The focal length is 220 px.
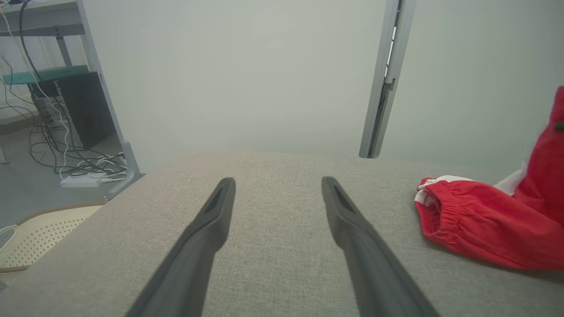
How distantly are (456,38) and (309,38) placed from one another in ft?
1.297

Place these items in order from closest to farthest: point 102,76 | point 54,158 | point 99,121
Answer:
point 102,76
point 54,158
point 99,121

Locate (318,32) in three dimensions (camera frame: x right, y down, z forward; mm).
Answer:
(103, -379, 602)

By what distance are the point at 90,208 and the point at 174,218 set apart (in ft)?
2.039

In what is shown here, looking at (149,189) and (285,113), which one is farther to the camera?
(285,113)

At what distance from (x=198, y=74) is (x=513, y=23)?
0.895m

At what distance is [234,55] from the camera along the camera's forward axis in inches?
25.81

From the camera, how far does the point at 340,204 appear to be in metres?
0.085

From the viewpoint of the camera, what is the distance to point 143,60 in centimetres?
69.4

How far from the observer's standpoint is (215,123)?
762 mm

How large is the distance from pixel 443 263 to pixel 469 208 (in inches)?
2.50

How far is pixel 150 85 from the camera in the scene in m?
0.730

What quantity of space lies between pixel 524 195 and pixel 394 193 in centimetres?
15.1

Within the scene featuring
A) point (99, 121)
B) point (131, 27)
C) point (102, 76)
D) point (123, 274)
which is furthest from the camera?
point (99, 121)

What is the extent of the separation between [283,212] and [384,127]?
552 mm

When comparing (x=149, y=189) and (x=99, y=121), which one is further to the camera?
(x=99, y=121)

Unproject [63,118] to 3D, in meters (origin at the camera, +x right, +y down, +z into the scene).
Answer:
(-1.298, -0.292, 1.223)

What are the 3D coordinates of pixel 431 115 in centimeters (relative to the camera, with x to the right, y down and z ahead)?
(45.8, -15.9, 65.3)

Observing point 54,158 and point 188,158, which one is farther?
point 54,158

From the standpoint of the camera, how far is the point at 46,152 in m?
1.230

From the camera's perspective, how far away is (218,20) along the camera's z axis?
0.618 metres

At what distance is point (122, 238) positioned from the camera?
26.1cm

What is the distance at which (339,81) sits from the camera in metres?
0.650
